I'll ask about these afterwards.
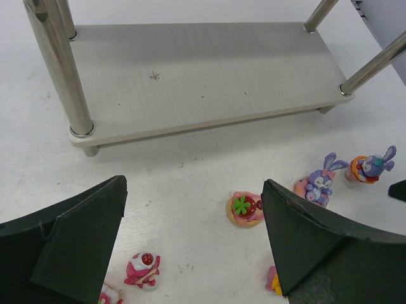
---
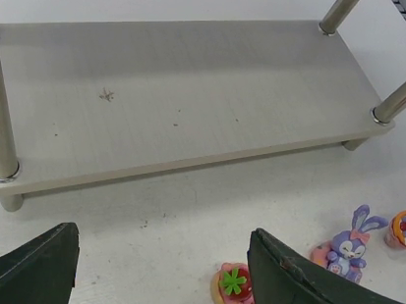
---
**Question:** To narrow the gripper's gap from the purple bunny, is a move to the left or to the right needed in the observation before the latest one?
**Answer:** right

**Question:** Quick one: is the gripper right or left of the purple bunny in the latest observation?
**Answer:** left

